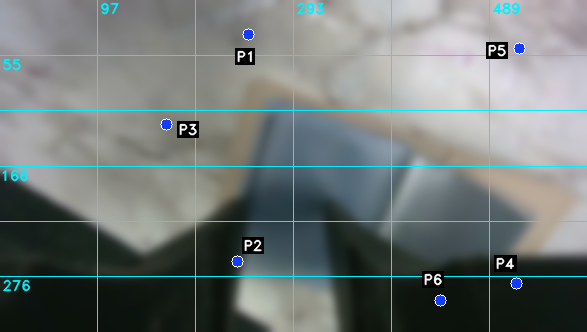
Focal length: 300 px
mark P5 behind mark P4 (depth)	9.6cm
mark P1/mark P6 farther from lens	Mark P1
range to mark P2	12.6cm
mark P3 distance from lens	16.2cm
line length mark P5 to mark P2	15.0cm
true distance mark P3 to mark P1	6.5cm
